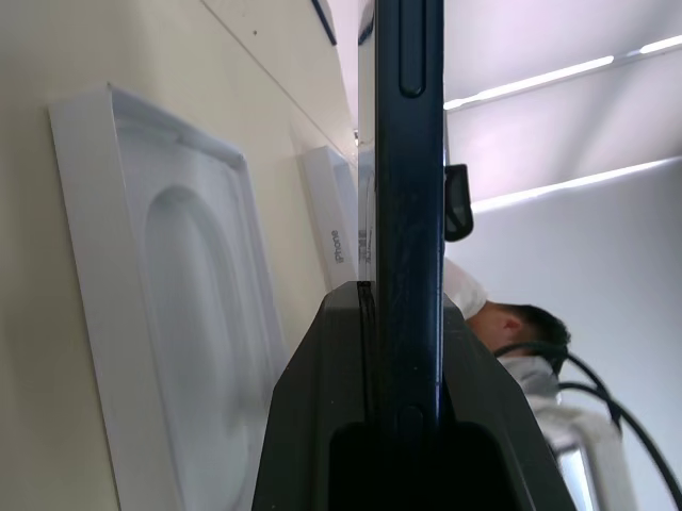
### From where this photo was taken, how far away is pixel 323,224?
~42.9 cm.

### Check: pixel 45,211 nearer than 8 cm to camera? True or false?
False.

### How far back from the lens is pixel 216,256?
~21.6 cm.

### Determine the distance from pixel 129,17 to pixel 45,211.
~12.1 cm.

### Can you tell me which is farther away, pixel 129,17 or pixel 4,203?
Pixel 129,17.

### Need depth of pixel 424,333 from the camera.
~5.8 cm.

